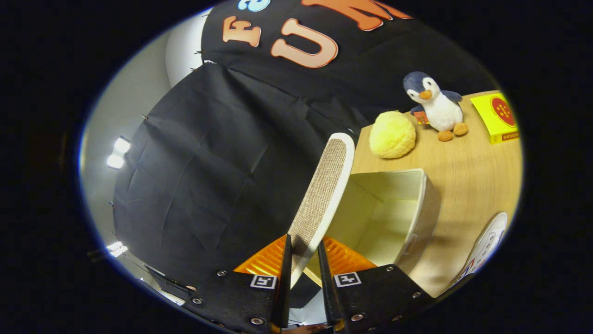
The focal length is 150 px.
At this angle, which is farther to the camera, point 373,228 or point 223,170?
point 223,170

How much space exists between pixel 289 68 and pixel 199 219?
100.7 centimetres

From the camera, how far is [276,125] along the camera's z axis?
2.815 ft

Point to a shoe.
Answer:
(322, 190)

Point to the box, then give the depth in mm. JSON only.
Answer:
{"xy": [419, 204], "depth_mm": 159}

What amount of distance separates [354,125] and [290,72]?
562 millimetres

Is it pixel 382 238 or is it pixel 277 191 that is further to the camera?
pixel 277 191

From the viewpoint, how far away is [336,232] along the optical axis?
0.323 m

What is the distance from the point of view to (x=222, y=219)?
2.218 ft

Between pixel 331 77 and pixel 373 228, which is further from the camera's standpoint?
pixel 331 77

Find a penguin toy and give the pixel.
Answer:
(435, 105)

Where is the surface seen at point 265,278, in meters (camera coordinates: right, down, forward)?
(-0.020, 0.068, 0.064)

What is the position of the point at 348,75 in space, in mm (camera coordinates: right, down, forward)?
(219, -522, 544)

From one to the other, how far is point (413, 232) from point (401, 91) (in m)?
0.673

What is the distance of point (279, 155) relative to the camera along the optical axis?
2.763 feet

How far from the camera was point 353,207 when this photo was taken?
342 millimetres

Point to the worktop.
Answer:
(472, 176)

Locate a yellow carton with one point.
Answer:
[496, 117]

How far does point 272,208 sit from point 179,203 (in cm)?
51.8

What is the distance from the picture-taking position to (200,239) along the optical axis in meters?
0.602

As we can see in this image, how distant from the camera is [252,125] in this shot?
2.493 feet

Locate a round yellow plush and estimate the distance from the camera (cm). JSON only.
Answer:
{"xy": [393, 134], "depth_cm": 35.3}

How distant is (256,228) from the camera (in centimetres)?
76.3
